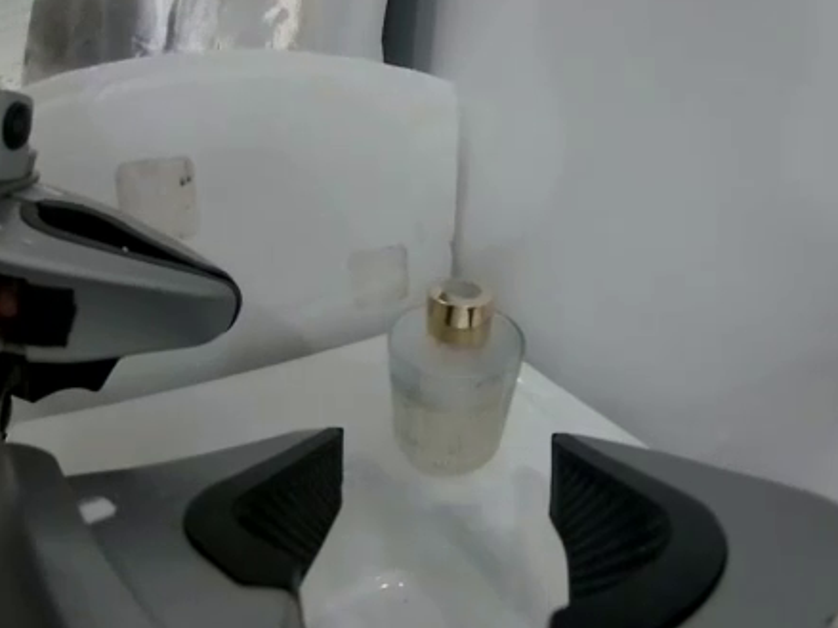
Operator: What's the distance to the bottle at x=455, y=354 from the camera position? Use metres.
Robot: Around 0.117 m.
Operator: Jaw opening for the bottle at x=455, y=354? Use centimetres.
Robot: Around 5.3 cm.
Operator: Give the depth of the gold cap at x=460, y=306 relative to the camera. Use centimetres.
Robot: Around 11.5 cm.
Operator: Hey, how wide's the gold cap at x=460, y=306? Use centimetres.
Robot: Around 2.7 cm.
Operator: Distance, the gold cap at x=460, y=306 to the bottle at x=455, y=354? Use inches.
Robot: Around 0.8 in.
